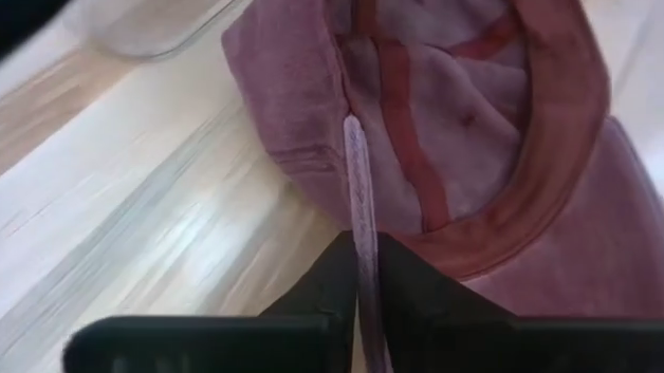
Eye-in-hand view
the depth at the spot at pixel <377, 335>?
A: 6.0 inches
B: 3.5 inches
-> B
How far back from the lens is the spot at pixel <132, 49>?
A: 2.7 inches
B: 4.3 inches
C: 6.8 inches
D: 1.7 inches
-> C
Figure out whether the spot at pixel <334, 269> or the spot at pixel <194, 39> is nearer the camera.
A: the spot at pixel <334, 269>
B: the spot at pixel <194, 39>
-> A
